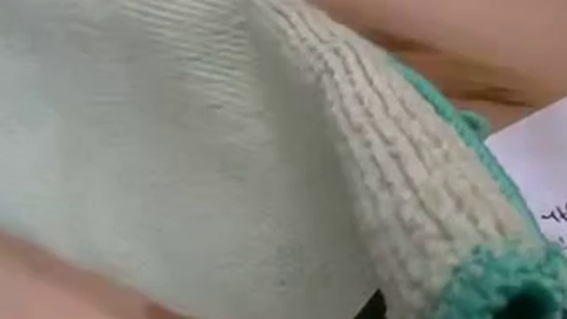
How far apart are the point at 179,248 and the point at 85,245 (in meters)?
0.041

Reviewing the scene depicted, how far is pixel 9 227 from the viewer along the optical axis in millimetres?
237

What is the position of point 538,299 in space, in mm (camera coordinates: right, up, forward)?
(34, -19, 70)

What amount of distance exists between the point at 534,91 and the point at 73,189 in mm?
162

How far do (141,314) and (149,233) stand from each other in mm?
42

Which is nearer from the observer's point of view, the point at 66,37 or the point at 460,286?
the point at 460,286

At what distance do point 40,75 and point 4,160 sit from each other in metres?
0.039

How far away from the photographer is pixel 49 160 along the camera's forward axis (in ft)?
0.720

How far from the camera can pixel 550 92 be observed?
143mm

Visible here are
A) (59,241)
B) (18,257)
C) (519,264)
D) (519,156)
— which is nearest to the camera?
(519,264)

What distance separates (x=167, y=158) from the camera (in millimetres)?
194

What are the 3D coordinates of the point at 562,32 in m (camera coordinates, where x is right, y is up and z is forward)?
(0.074, 0.034, 0.139)

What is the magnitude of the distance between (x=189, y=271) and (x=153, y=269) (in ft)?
0.050

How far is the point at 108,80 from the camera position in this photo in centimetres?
19.7

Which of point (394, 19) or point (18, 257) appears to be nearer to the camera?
point (394, 19)

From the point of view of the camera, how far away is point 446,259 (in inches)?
2.99

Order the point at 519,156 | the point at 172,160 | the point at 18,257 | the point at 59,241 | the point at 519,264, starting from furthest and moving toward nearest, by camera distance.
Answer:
the point at 18,257
the point at 59,241
the point at 172,160
the point at 519,156
the point at 519,264

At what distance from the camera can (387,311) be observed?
0.074 m

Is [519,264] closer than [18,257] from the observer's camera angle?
Yes

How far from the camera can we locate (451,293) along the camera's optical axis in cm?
7.3

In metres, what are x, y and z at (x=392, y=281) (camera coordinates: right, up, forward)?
(0.016, -0.018, 0.080)

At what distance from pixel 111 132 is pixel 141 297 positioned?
66mm

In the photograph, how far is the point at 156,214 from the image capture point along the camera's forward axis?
201 millimetres
